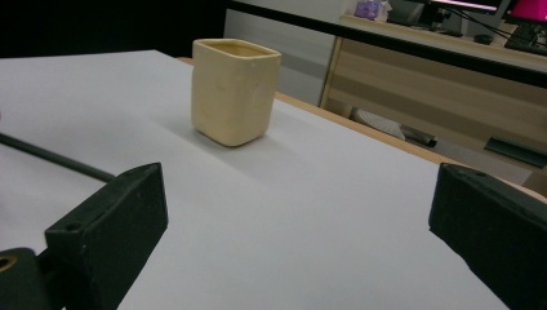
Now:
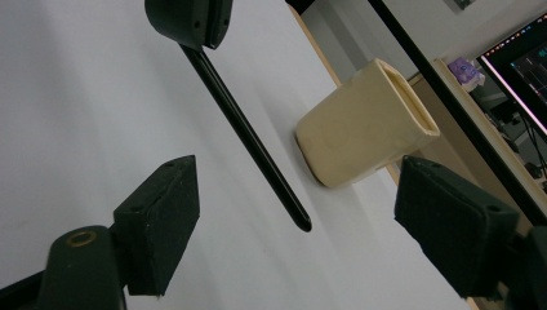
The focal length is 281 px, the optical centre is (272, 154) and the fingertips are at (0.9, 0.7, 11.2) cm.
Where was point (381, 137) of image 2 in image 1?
[227, 83]
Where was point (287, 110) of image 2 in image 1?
[183, 118]
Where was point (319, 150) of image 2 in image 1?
[210, 125]
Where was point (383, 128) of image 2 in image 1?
[223, 76]
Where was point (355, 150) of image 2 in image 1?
[224, 104]
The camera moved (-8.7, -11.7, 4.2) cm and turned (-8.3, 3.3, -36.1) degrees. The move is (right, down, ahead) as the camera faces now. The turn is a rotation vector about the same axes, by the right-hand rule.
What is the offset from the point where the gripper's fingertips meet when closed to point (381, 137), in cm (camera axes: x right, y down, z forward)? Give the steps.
In image 1: (227, 83)
Lens distortion: small
Corrected for the turn = (227, 83) rotated by (8.3, -3.3, 36.1) degrees = (275, 21)
Shift in y = 21 - 137 = -116 px
Pixels from centre = 21 - 154 = -133 px
Depth = (focal length · move down - pixels from centre · move ahead) / shift = (281 · (-11.7) - (-133) · 4.2) / (-116) = (-3287.7 - (-558.6)) / (-116) = -2729.1 / (-116) = 23.5 cm
Right of the camera = (x - centre x) · depth / focal length = (381 - 272) · 23.5 / 281 = 9.1 cm
Down from the camera = (y - centre y) · depth / focal length = (137 - 154) · 23.5 / 281 = -1.4 cm
From the fingertips = (right, down, depth) - fingertips = (9.1, -1.4, 23.5) - (0.9, 0.7, 11.2) = (8.2, -2.1, 12.3) cm
Between the fingers? no
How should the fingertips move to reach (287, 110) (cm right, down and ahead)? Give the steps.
In image 1: (183, 118)
Lens distortion: small
Corrected for the turn = (183, 118) rotated by (8.3, -3.3, 36.1) degrees = (216, 23)
Shift in y = 23 - 110 = -87 px
Pixels from centre = 23 - 154 = -131 px
Depth = (focal length · move down - pixels from centre · move ahead) / shift = (281 · (-11.7) - (-131) · 4.2) / (-87) = (-3287.7 - (-550.2)) / (-87) = -2737.5 / (-87) = 31.5 cm
Right of the camera = (x - centre x) · depth / focal length = (287 - 272) · 31.5 / 281 = 1.7 cm
Down from the camera = (y - centre y) · depth / focal length = (110 - 154) · 31.5 / 281 = -4.9 cm
From the fingertips = (right, down, depth) - fingertips = (1.7, -4.9, 31.5) - (0.9, 0.7, 11.2) = (0.8, -5.6, 20.3) cm
Between the fingers? no
